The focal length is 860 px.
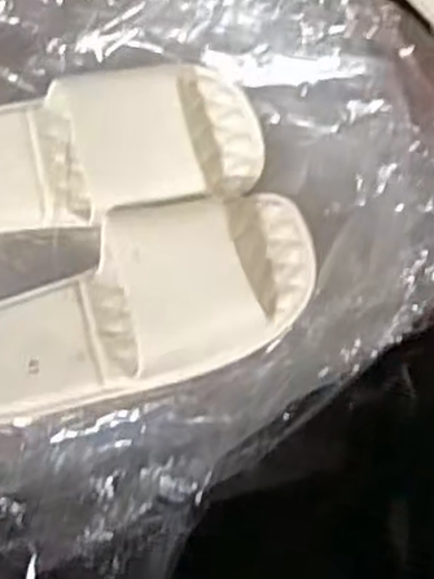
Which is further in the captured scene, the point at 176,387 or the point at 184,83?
the point at 184,83

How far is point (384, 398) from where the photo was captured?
2.828 feet

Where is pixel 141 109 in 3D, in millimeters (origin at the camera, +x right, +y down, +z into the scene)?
(-47, -114, 541)

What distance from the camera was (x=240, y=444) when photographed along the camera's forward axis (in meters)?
0.524

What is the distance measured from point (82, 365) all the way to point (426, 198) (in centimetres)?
23.3

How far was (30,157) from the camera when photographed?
56.2 centimetres

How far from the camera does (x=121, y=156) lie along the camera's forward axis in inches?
20.82

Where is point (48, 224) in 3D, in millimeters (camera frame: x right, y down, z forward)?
(-109, -42, 560)

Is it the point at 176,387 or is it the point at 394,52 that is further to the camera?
the point at 394,52

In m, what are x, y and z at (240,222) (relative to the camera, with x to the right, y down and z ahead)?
(0.015, -0.043, 0.548)

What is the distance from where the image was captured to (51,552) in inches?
19.65

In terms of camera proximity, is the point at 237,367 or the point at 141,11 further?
the point at 141,11

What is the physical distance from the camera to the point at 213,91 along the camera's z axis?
0.569 metres

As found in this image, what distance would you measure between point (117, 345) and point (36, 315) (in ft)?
0.177

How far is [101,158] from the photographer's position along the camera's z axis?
524 mm

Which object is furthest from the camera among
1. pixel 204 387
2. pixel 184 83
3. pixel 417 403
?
pixel 417 403

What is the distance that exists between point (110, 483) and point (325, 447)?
388 millimetres

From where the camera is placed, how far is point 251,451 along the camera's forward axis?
0.530 metres

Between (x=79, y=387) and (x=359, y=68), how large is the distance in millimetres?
272

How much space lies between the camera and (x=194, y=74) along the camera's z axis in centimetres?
57.0

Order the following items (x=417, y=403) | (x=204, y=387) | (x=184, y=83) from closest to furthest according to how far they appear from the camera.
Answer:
(x=204, y=387) → (x=184, y=83) → (x=417, y=403)

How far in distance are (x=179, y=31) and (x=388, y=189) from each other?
177mm

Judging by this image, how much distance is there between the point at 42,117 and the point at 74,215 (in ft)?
0.234
